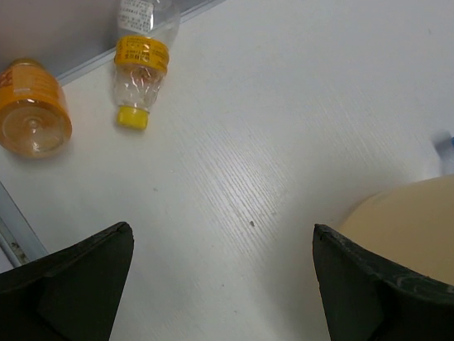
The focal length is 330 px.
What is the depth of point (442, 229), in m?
0.219
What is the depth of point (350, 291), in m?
0.102
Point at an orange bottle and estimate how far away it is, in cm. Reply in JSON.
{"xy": [30, 121], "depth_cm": 28.9}
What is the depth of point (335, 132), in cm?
41.5
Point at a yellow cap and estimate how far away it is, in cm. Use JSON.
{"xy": [131, 117], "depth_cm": 34.3}
